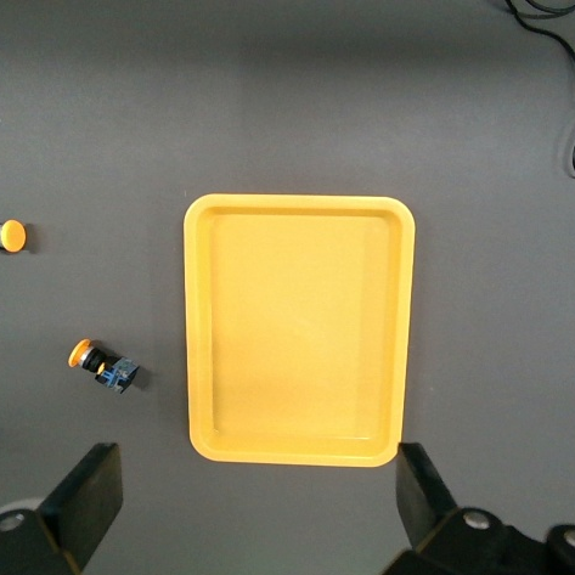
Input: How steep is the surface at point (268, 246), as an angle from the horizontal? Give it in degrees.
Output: 1
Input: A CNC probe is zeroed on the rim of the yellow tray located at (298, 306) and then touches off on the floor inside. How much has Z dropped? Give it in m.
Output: 0.029
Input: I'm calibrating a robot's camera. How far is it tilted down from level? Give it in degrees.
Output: 80
